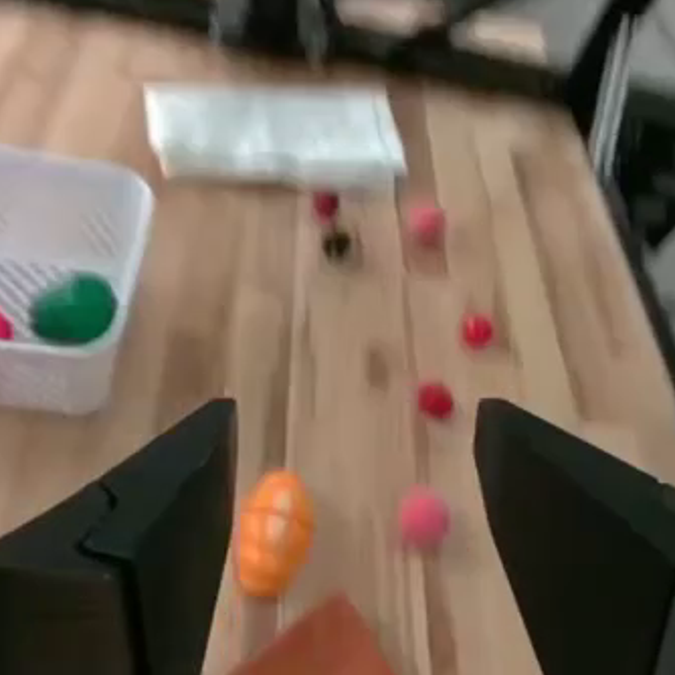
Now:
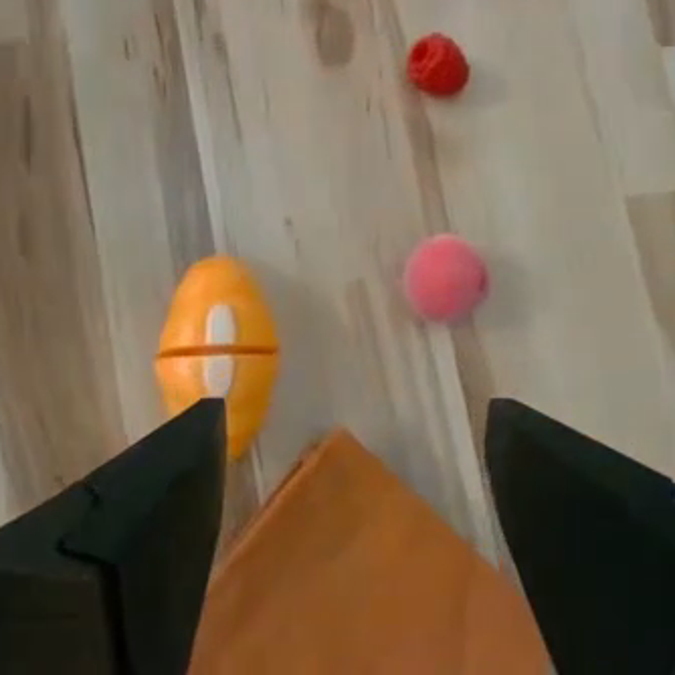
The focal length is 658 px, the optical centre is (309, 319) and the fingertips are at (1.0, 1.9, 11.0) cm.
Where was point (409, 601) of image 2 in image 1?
out of view
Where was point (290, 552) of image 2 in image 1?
[291, 665]
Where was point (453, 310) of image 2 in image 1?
[425, 537]
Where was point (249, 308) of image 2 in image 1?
[302, 499]
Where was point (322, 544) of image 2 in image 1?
[313, 667]
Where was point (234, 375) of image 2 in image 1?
[284, 533]
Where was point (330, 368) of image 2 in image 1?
[341, 561]
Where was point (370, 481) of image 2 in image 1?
[353, 633]
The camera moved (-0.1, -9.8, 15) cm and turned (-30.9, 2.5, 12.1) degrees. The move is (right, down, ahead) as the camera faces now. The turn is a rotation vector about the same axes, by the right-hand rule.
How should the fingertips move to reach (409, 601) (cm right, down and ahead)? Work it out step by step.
In image 1: out of view, so can't triangulate
Depth: about 23.6 cm
Right of the camera = (x - centre x) * depth / focal length = (409 - 309) * 23.6 / 658 = 3.6 cm
Down from the camera = (y - centre y) * depth / focal length = (601 - 319) * 23.6 / 658 = 10.1 cm
Offset = (right, down, depth) - fingertips = (3.6, 10.1, 23.6) - (1.0, 1.9, 11.0) = (2.6, 8.2, 12.6) cm
Would the fingertips close on that exact spot? no
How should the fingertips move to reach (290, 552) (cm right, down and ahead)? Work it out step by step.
In image 1: (291, 665)
Lens distortion: small
Corrected for the turn = (291, 665) rotated by (30.9, -2.5, -12.1) degrees = (295, 285)
Parallax in y = 285 - 552 = -267 px
Pixels from centre = 285 - 319 = -34 px
Depth = (focal length * move down - pixels from centre * move ahead) / parallax = (658 * (-9.8) - (-34) * 15) / (-267) = (-6448.4 - (-510)) / (-267) = -5938.4 / (-267) = 22.2 cm
Right of the camera = (x - centre x) * depth / focal length = (290 - 309) * 22.2 / 658 = -0.6 cm
Down from the camera = (y - centre y) * depth / focal length = (552 - 319) * 22.2 / 658 = 7.9 cm
Offset = (right, down, depth) - fingertips = (-0.6, 7.9, 22.2) - (1.0, 1.9, 11.0) = (-1.6, 6.0, 11.2) cm
Would the fingertips close on that exact spot? no
